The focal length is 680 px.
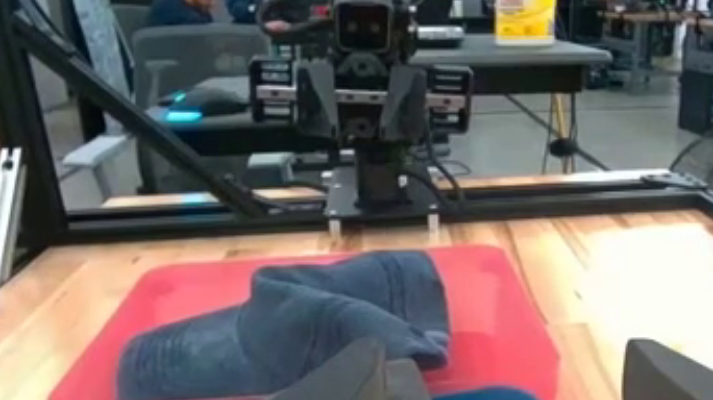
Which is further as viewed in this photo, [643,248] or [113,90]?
[113,90]

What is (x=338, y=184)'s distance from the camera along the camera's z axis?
2.609 feet

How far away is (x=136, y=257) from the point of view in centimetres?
70.6

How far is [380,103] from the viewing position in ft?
1.904

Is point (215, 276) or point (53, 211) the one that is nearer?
point (215, 276)

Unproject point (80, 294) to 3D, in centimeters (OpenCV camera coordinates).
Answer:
(-24.2, 8.6, 63.2)

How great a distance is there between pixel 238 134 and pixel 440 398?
86.8cm

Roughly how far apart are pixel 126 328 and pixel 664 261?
0.462 meters

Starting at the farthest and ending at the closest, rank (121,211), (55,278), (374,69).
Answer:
(121,211), (55,278), (374,69)

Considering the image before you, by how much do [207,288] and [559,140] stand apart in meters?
1.085

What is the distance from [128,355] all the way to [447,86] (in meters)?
0.335

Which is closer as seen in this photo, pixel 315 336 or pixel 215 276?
pixel 315 336

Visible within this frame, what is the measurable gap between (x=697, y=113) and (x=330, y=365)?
5042 millimetres

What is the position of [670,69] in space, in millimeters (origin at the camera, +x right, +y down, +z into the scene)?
(2482, -1035, 5153)

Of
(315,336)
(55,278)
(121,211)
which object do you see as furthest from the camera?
(121,211)

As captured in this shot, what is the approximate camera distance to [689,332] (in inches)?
18.65

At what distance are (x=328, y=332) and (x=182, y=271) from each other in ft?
0.658

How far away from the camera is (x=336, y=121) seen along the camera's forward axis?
1.885 feet

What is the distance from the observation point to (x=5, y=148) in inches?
27.94

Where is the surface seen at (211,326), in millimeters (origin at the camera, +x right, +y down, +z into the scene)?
(-87, 78, 425)

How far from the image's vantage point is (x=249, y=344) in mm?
394

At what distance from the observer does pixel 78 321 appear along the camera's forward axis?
57.7 centimetres

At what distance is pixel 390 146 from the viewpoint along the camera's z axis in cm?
71.9
